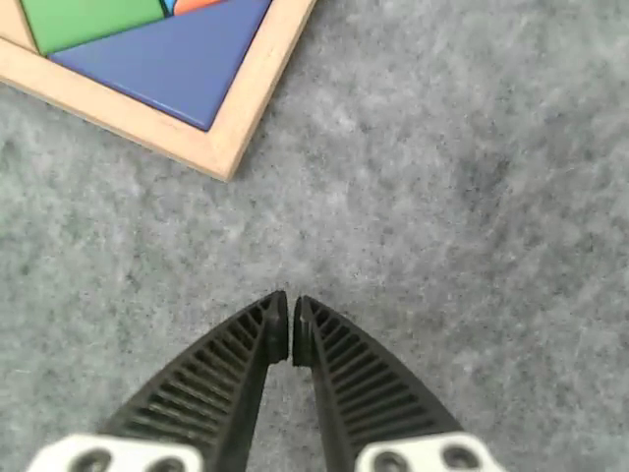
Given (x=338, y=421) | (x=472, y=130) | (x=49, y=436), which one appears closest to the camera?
(x=338, y=421)

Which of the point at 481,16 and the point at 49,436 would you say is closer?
the point at 49,436

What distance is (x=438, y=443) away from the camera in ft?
0.25

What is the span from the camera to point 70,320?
12.8cm

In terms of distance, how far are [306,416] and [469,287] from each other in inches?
2.50

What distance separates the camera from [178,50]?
0.13 metres

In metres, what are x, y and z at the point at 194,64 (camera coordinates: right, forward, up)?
(-0.033, 0.129, 0.048)

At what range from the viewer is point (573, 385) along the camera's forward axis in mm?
141

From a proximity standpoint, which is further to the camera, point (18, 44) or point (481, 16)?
point (481, 16)

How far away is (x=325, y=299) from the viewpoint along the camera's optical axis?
0.14 meters

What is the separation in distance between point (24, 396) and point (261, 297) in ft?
0.23

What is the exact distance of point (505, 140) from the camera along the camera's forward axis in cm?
14.6

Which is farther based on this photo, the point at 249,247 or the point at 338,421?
the point at 249,247

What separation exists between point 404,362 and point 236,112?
0.09 meters

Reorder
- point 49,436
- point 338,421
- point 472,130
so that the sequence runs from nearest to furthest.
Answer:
point 338,421 → point 49,436 → point 472,130

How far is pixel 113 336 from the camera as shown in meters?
0.13

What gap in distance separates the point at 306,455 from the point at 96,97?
0.389 feet

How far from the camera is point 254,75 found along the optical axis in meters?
0.13

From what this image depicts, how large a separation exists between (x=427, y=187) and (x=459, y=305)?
1.51 inches

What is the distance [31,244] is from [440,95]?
133 mm

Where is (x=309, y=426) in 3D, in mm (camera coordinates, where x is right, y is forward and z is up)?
(0, 132, -58)

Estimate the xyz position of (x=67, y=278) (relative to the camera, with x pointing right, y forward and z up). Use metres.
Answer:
(-0.070, 0.129, -0.014)

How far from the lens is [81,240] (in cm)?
13.0
